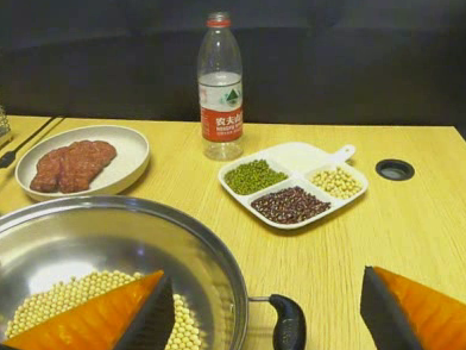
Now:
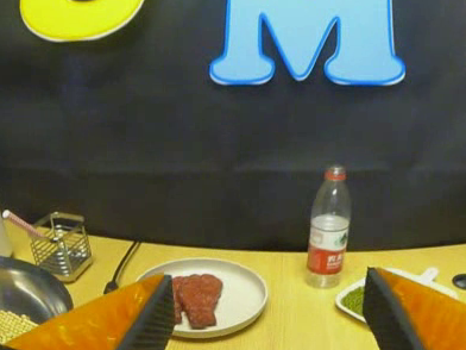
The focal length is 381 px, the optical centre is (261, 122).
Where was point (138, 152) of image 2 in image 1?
[54, 28]
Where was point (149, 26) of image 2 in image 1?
out of view
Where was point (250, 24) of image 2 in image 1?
out of view
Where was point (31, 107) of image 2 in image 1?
out of view
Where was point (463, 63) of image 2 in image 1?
out of view
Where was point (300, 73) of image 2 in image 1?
out of view
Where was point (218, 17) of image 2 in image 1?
out of view
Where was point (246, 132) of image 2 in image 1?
out of view
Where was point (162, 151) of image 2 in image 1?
[74, 24]
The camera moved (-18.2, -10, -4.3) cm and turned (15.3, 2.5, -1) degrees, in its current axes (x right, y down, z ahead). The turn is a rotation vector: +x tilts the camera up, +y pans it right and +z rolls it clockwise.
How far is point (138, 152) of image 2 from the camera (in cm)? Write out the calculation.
In image 1: (54, 28)
Lens distortion: too large to triangulate
Depth ≈ 66.5 cm
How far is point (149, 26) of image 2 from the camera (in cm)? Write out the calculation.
In image 1: out of view, so can't triangulate
Depth ≈ 64.0 cm
